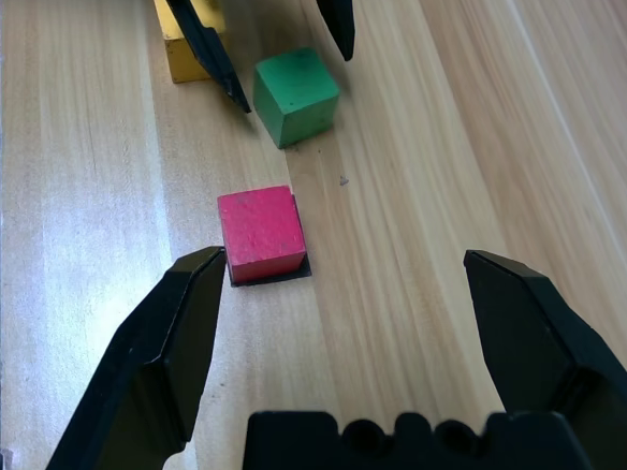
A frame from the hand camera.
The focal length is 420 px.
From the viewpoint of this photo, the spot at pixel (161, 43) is 30.3cm away.
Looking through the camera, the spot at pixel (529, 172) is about 31.3cm away.
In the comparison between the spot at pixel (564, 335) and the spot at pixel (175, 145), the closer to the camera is the spot at pixel (564, 335).
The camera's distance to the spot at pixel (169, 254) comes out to 24.9cm.
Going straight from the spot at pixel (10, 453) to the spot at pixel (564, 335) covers 24.5cm.
